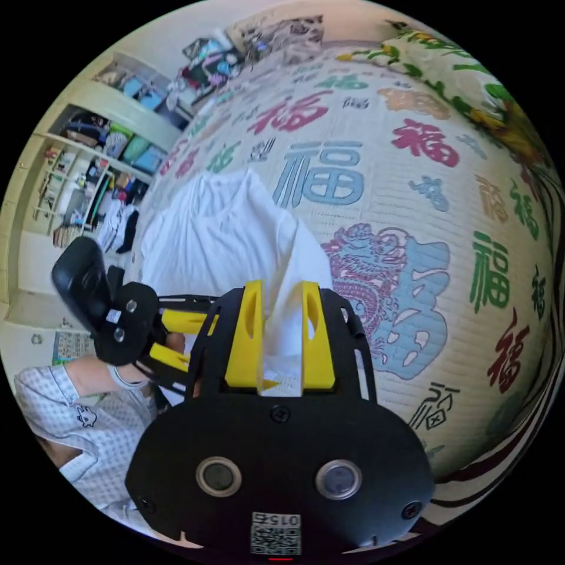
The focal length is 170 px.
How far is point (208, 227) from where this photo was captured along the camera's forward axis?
0.322 metres

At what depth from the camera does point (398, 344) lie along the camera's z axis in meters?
0.164

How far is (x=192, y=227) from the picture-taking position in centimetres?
34.9

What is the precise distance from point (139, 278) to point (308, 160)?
2.238ft

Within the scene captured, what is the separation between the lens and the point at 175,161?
1.853 ft

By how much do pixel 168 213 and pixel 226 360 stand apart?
529 mm

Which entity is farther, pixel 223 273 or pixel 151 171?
pixel 151 171

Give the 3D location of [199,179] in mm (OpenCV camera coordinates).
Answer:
(-217, -290, 364)

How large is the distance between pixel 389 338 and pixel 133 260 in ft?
3.093

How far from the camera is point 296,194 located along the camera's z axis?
0.244m

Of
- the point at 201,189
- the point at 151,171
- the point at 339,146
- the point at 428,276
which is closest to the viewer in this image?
the point at 428,276

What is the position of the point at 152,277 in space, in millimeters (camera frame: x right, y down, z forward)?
(-406, -29, 435)

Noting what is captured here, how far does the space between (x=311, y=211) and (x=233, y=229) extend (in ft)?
0.477

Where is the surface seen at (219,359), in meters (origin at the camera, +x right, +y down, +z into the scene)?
(-0.027, 0.032, 0.066)

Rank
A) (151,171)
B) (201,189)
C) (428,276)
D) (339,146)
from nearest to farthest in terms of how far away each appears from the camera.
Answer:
(428,276) < (339,146) < (201,189) < (151,171)

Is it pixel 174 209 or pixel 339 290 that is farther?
pixel 174 209

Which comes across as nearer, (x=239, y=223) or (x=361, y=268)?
(x=361, y=268)

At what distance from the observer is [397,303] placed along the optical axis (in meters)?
0.170

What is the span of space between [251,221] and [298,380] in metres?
0.264

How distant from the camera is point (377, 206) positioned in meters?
0.190

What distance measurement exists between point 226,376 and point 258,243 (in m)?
0.227

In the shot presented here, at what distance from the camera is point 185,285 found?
337mm

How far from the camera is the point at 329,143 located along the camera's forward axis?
230mm
